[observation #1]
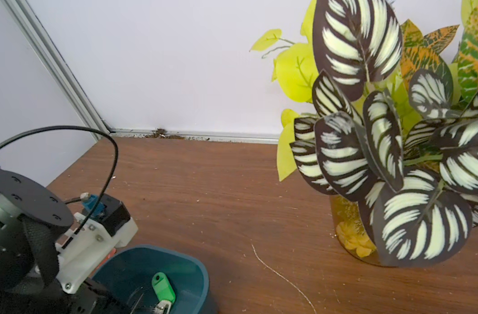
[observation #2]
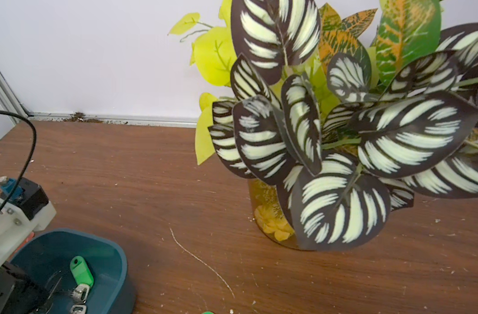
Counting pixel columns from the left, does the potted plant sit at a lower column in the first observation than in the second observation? no
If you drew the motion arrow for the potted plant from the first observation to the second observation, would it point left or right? left
